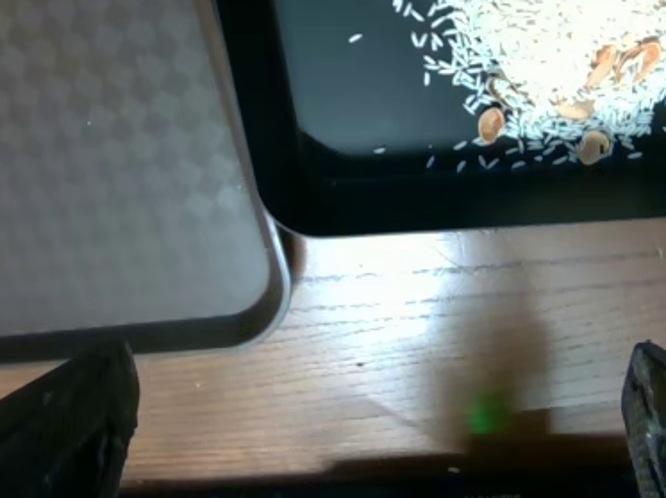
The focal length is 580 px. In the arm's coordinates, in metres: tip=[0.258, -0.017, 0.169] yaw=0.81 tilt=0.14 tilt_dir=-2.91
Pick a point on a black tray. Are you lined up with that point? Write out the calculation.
Black tray: at (336, 100)
Where the gripper would land: (421, 120)
Gap right in the picture ≈ -0.038 m
Gap up in the picture ≈ 0.008 m
Picture right, in the arm's axes = (cos(yaw), sin(yaw)) = (cos(0.81), sin(0.81)) = (0.689, 0.724)
Picture up, in the arm's axes = (-sin(yaw), cos(yaw)) = (-0.724, 0.689)
Move = gap right × picture right + gap up × picture up = -0.038 × (0.689, 0.724) + 0.008 × (-0.724, 0.689) = (-0.032, -0.022) m
Target = tip + move = (0.258, -0.017) + (-0.032, -0.022) = (0.226, -0.039) m
Distance to move = √((-0.032)² + (-0.022)²) = 0.039 m
Lined up (within 0.02 m)? 0.039 ≥ 0.02, so no
